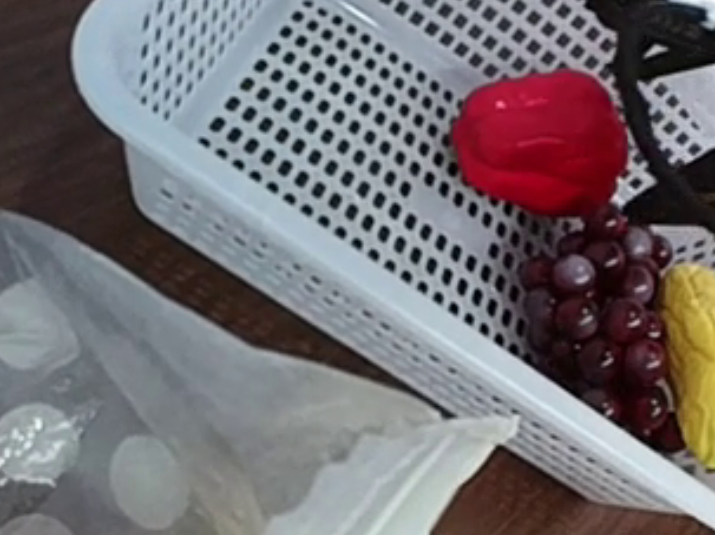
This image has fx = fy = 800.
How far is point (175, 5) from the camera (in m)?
0.290
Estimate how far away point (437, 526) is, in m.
0.333
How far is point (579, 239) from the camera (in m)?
0.372
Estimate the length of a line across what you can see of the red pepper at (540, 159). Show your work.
True size ≈ 7.0 cm
Opposite edges: (540, 76), (540, 213)
Size in the image = 213 - 76 = 137 px
